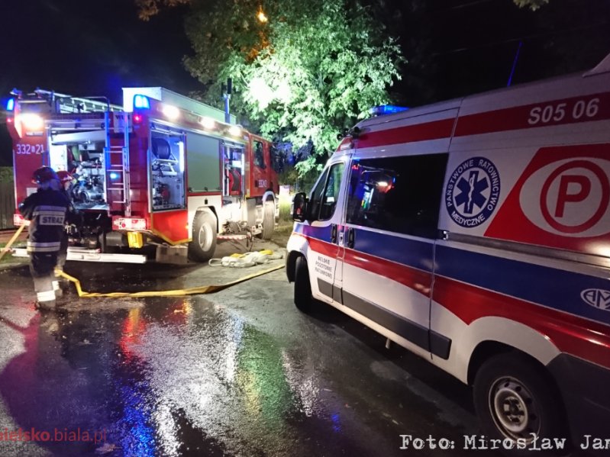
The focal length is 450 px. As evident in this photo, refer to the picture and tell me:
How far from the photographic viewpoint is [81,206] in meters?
7.54

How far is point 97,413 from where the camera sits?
3329mm

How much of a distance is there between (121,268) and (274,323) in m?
4.17

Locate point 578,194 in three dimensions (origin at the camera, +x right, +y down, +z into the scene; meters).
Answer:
(1.52, -0.19, 2.50)

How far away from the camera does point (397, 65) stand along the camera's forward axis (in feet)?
40.7

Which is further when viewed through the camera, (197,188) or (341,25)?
(341,25)

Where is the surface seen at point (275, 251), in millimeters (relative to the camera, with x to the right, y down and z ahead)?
(-690, 530, 10361)

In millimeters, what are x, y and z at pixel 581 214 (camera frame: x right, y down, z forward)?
(1520, -75, 2479)

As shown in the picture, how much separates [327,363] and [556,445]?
7.02 ft

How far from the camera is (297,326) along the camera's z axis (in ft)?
17.8

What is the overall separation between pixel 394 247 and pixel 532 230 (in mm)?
1315

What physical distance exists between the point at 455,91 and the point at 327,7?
10315 mm

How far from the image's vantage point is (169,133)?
7.63 m

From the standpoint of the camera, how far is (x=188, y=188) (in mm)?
8129

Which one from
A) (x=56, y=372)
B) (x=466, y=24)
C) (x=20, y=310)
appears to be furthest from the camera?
(x=466, y=24)

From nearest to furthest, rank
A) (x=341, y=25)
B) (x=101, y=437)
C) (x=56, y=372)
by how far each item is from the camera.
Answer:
(x=101, y=437) → (x=56, y=372) → (x=341, y=25)

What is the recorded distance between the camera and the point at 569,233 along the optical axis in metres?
2.52

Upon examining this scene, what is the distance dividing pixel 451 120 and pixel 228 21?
1091 cm

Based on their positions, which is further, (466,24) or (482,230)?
(466,24)

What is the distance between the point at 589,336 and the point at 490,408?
3.09ft

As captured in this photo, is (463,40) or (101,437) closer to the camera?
(101,437)

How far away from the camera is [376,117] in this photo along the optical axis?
4.52 m

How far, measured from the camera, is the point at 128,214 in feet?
23.0
